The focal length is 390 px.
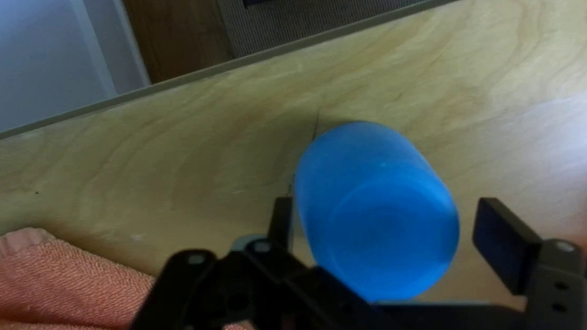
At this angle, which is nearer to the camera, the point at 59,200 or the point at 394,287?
the point at 394,287

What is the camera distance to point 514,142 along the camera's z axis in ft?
0.699

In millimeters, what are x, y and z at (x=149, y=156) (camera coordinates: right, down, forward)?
(-82, -5, 225)

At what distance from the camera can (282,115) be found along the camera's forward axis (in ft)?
0.714

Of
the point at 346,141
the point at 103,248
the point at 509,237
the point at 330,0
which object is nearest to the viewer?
the point at 509,237

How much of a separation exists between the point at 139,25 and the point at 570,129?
0.985m

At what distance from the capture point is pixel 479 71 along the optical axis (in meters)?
0.208

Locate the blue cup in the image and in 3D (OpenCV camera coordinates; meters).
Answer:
(387, 231), at (0.036, 0.025, 0.146)

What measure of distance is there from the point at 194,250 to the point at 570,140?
21.3cm

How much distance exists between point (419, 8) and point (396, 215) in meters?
0.130

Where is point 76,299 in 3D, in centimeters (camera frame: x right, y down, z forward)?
(-12.6, 7.8, 22.8)

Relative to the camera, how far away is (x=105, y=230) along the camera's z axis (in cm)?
23.3

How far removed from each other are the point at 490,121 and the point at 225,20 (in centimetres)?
85.0

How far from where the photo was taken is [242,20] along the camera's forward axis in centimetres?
94.5

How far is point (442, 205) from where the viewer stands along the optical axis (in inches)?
5.70

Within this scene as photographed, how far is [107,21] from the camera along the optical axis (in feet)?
2.878

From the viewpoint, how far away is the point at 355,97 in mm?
214
